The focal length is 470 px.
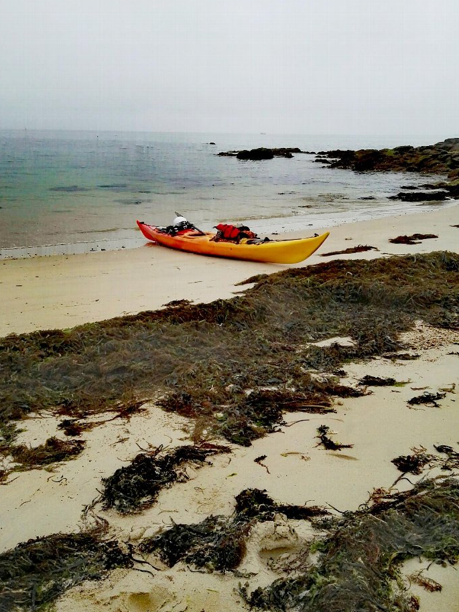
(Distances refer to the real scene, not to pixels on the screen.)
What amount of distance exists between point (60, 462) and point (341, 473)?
5.93 ft

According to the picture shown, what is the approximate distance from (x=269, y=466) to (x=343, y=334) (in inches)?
99.5

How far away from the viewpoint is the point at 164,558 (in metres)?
2.24

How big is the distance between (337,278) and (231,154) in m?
67.4

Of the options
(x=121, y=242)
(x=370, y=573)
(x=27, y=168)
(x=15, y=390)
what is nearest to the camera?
(x=370, y=573)

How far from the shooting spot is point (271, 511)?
8.32 feet

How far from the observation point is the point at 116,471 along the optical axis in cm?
284

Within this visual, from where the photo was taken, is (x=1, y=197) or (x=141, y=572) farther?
(x=1, y=197)

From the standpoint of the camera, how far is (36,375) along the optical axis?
13.2 feet

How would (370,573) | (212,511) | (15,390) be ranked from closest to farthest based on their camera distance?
(370,573), (212,511), (15,390)

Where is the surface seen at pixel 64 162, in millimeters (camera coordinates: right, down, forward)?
(-14571, -12689, 42288)

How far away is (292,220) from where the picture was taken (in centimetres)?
1654

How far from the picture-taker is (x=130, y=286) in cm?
785

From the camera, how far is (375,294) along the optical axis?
614cm

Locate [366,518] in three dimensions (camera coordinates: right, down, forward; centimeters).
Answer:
(73, 113, 240)

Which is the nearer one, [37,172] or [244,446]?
[244,446]

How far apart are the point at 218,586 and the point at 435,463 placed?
65.1 inches

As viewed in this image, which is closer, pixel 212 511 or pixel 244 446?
pixel 212 511

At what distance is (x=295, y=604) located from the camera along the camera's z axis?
6.46 feet

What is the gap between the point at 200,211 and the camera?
19103mm

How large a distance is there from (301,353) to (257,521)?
239 centimetres

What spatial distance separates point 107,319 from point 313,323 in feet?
8.05

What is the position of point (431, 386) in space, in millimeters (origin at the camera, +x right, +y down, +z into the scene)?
(1754, 697, 3971)
